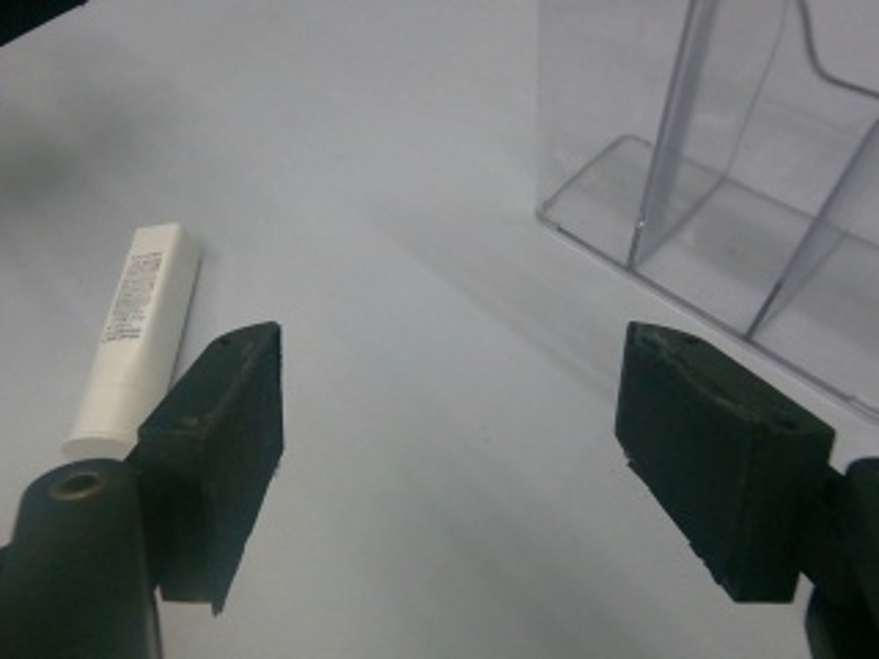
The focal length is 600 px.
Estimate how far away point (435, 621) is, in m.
0.152
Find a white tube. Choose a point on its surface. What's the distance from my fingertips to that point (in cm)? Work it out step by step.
Where the fingertips would meet: at (444, 363), depth ≈ 11.2 cm
White tube: at (133, 363), depth ≈ 18.7 cm
Forward = object depth - fingertip depth = 18.7 - 11.2 = 7.5 cm
Right of the fingertips ≈ -9.2 cm
Down from the fingertips ≈ 0.5 cm
Distance = sqrt(forward^2 + right^2 + down^2) = sqrt(7.5^2 + (-9.2)^2 + 0.5^2) = 11.9 cm
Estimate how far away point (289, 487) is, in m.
0.178
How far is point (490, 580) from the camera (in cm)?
15.5
